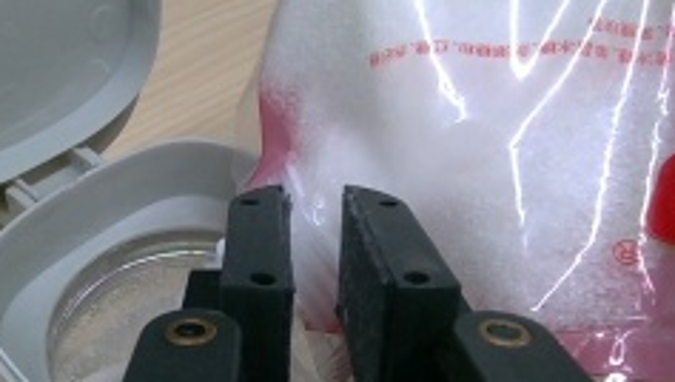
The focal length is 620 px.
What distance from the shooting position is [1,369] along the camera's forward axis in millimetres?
86

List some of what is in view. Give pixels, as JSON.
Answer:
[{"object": "bag", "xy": [553, 115]}]

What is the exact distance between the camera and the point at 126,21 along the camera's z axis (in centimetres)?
14.3

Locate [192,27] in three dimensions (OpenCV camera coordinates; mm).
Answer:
(-93, -103, 393)

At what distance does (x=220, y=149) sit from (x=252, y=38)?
0.870 feet

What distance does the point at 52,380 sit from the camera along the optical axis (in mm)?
118

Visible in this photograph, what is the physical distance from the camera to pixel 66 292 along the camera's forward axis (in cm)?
13.0

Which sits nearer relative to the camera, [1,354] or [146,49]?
[1,354]

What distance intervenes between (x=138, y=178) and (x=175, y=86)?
211 mm

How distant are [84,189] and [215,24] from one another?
289 mm

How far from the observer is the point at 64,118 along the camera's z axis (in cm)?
13.9

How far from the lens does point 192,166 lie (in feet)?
0.49

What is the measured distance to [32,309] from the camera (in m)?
0.12

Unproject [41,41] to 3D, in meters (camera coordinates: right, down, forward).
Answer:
(-0.062, -0.032, 0.127)

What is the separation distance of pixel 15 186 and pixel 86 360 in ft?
0.13

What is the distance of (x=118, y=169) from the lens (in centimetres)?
13.8
